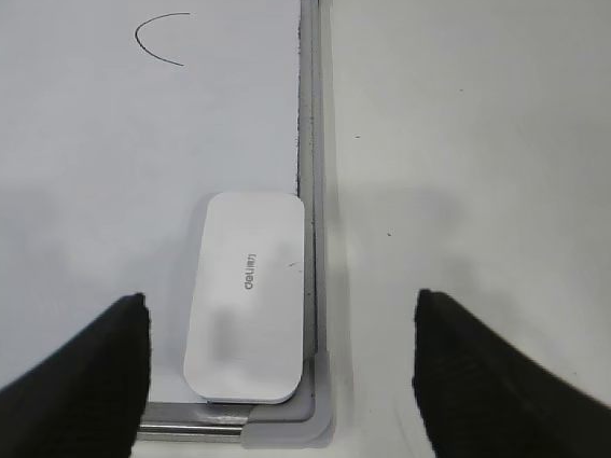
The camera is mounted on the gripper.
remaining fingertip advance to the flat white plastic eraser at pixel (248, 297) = 14.2 centimeters
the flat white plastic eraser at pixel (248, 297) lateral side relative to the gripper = left
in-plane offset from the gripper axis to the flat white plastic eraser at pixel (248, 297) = 1.5 centimeters to the left, 8.5 centimeters down
